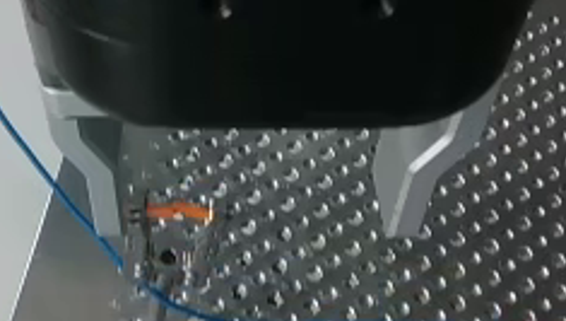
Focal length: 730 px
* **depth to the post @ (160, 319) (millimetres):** 319
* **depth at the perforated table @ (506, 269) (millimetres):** 437
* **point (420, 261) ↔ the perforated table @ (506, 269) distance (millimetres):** 52
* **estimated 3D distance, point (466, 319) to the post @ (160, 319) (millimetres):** 180
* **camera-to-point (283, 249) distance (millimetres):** 409
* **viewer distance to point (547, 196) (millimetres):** 465
